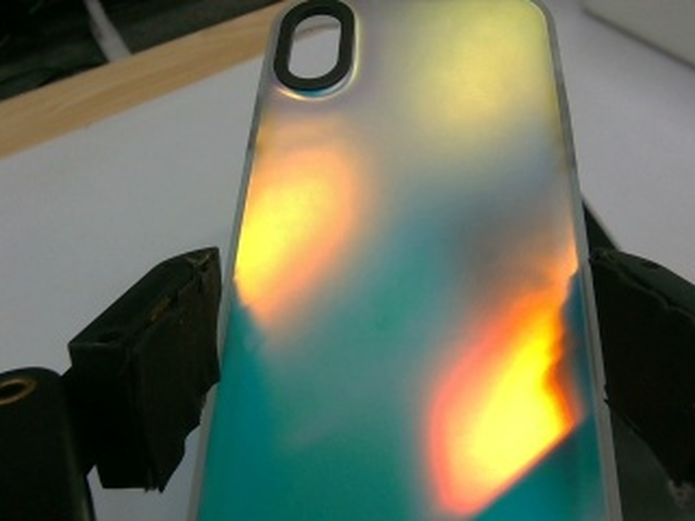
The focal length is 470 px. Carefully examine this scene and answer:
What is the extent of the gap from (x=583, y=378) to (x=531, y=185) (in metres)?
0.036

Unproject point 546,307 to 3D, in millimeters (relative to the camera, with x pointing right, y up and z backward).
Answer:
(35, -8, -82)

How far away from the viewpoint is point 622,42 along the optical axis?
0.342 metres

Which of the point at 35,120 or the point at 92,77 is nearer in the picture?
the point at 35,120

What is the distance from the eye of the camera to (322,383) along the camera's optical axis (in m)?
0.085

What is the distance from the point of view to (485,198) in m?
0.087

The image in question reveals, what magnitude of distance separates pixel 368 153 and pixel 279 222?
0.072 ft

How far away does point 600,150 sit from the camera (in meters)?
0.277

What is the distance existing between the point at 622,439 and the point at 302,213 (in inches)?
6.27

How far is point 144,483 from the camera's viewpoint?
2.80 inches

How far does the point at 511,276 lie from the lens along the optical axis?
8.3 centimetres

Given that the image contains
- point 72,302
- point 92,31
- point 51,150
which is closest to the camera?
point 72,302

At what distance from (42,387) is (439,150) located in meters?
0.075

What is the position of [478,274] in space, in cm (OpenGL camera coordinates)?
(2.4, -0.3, -8.5)

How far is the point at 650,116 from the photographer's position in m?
0.294

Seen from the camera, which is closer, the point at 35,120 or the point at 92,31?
the point at 35,120

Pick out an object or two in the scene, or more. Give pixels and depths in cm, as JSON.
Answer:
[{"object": "case", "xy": [409, 294], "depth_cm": 8.7}]

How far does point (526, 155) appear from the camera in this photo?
0.290ft
